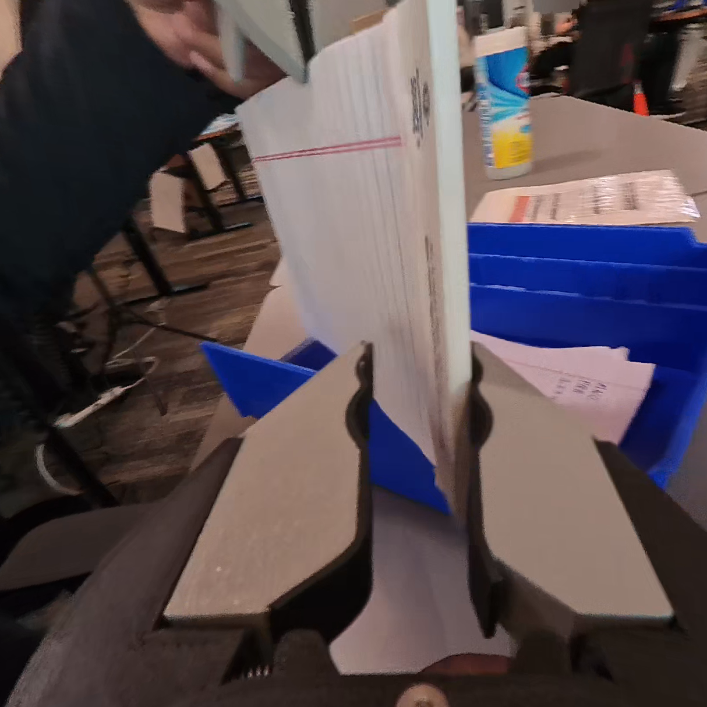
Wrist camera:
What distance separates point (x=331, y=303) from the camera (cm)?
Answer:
20.8 centimetres.
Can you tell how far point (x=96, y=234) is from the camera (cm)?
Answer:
37.4 centimetres.
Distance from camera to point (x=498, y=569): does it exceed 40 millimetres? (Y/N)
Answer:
Y.
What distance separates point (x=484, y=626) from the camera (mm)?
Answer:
76 millimetres.
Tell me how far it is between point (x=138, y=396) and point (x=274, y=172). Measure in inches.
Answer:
85.9 inches.
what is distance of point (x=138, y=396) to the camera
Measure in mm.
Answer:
2200 millimetres.
